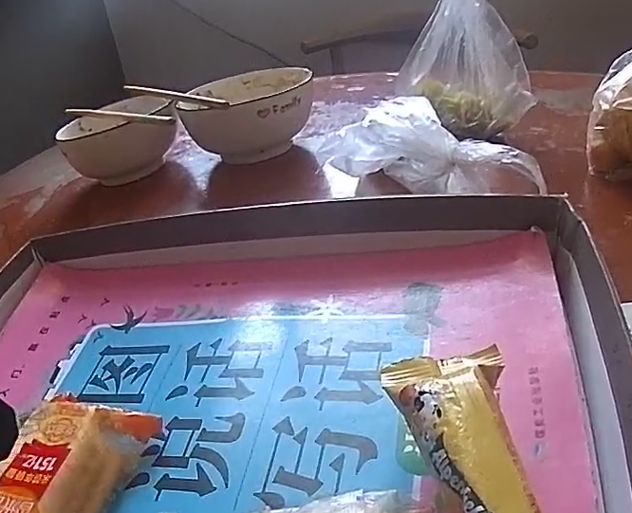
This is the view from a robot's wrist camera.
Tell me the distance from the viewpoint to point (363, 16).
Looks like 1225 mm.
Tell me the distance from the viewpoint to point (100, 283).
Looks like 315 mm.
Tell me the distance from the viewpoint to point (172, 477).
Looks like 191 mm.
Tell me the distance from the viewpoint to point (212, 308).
Looks like 277 mm.
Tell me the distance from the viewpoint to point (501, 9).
Looks like 1153 mm.
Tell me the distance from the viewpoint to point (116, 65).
Looks like 1303 mm.
